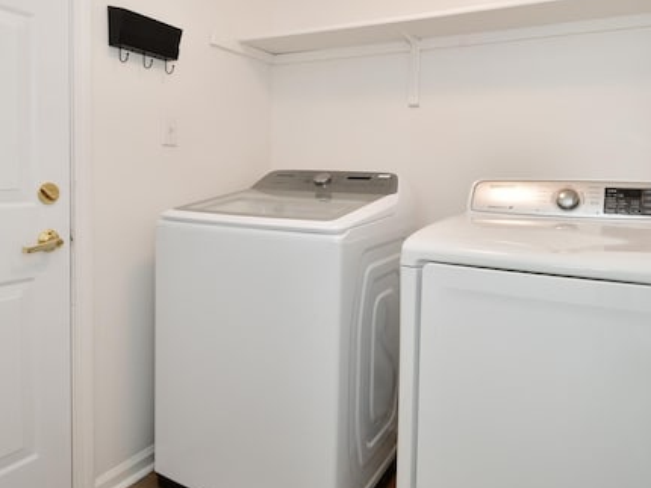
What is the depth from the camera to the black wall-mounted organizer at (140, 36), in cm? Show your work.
Edges: (107, 31), (180, 50)
Physical size parallel to the image plane ≈ 27.6 cm
Apparent size = √((180 - 107)² + (50 - 31)²) = 75 px
Focal length ≈ 480 px
Depth = focal length × physical size / apparent size = 480 × 27.6 / 75 = 176.6 cm
